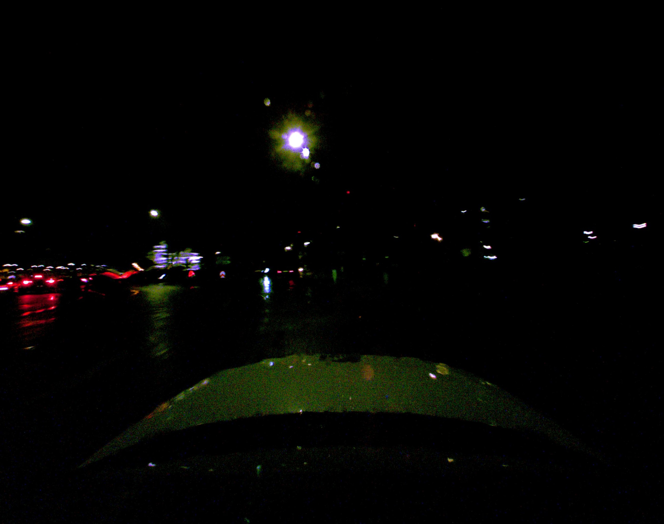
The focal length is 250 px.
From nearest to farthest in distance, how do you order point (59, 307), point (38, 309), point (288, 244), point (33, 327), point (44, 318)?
point (33, 327) < point (44, 318) < point (38, 309) < point (59, 307) < point (288, 244)

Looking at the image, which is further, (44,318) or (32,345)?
(44,318)

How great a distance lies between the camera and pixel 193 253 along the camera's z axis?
32.9 m

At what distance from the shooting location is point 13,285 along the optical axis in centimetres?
2415

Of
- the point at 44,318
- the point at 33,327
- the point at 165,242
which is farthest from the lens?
the point at 165,242

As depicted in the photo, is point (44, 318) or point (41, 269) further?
point (41, 269)

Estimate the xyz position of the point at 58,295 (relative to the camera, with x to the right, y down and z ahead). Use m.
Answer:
(-24.00, 2.96, 21.41)

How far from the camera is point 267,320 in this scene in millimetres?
6979

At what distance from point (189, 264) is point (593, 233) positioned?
1611 inches

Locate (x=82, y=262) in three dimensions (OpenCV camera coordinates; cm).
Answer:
(-4418, 28, 4320)

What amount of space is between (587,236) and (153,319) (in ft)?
88.5

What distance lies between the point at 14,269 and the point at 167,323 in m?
53.8

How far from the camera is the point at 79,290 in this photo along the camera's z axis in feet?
74.2

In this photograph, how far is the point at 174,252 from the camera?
31.7 metres

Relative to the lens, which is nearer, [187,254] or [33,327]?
[33,327]

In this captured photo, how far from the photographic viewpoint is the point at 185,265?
32396 mm

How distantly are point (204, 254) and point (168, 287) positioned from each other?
43.8 ft

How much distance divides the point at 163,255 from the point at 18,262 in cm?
2769

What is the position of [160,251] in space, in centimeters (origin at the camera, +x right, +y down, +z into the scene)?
(-2191, -116, 3096)

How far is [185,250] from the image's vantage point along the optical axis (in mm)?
32328

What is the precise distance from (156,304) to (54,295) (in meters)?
18.8

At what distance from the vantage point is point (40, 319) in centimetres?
841

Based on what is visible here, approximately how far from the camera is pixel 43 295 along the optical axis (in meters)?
20.8
